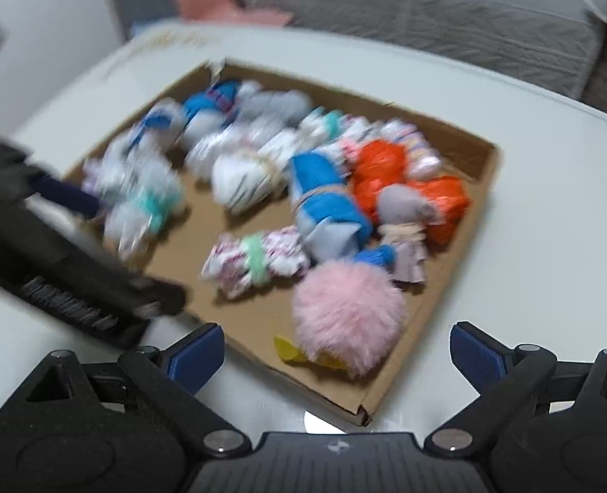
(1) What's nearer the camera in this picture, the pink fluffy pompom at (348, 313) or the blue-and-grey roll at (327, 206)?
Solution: The pink fluffy pompom.
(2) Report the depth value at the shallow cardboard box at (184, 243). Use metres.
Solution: ~0.272m.
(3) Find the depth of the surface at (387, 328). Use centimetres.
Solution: ~19.0cm.
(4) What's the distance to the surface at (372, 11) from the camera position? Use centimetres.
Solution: ~87.9cm.
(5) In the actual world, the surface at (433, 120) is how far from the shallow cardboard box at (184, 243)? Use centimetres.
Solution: ~20.3cm.
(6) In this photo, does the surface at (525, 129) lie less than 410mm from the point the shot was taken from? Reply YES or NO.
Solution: YES.
